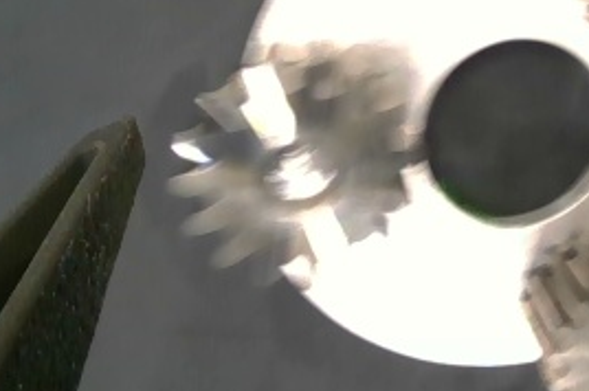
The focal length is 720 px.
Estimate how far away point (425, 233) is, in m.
0.19
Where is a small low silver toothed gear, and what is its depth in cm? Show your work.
Location: (295, 148)
Edge pixels: (190, 161), (401, 169)
Size in the image = √((401 − 190)² + (169 − 161)²) = 211 px
Physical size ≈ 4.3 cm
Distance = focal length × physical size / size in the image = 720 × 4.3 / 211 = 14.7 cm
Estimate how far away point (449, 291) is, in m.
0.20
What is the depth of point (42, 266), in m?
0.09
